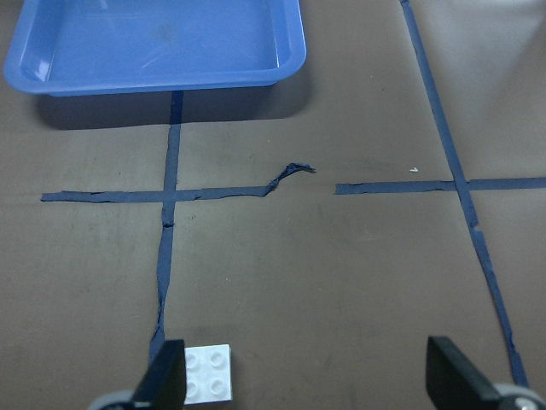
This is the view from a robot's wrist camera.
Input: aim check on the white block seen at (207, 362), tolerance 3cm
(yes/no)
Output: No
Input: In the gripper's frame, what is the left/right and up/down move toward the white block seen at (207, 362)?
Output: 5.3cm left, then 4.7cm down
